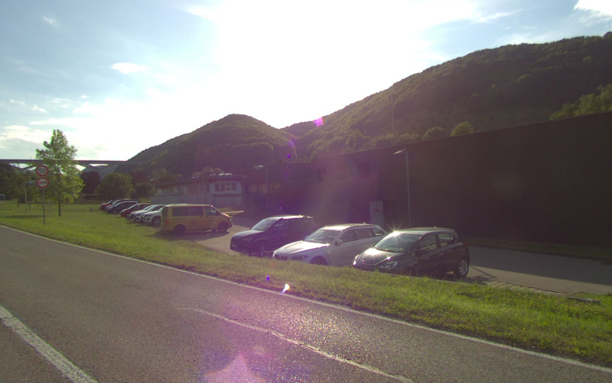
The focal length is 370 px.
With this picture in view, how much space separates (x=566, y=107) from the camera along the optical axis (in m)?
60.6

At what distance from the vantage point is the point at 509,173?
19864mm

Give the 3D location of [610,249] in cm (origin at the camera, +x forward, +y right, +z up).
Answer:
(1681, 1279, -234)

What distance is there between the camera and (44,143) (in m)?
33.2

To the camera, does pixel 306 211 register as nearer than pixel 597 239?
No

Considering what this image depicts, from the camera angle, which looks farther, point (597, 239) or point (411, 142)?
point (411, 142)

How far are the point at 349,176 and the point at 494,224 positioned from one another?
1135 cm

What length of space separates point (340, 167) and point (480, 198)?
1176 cm

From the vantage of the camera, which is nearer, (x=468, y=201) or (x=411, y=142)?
(x=468, y=201)

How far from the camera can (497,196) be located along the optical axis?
2044 cm

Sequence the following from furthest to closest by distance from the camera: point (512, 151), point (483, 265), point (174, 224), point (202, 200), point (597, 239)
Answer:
point (202, 200) → point (174, 224) → point (512, 151) → point (597, 239) → point (483, 265)

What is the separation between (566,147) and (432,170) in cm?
698

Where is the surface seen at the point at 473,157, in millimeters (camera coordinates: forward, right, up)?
(21379, 9192, 1823)

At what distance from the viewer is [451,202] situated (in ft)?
74.1

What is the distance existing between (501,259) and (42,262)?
14956mm

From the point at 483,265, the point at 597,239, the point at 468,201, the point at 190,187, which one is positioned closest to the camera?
the point at 483,265

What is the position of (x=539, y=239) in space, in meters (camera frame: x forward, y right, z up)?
(18.88, 11.18, -2.23)

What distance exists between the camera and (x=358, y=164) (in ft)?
94.2

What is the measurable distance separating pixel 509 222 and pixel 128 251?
18348mm

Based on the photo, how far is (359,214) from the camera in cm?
3125

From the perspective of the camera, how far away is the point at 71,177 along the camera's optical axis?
111 ft

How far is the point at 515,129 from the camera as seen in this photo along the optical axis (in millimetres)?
19514

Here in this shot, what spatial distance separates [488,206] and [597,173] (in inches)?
196
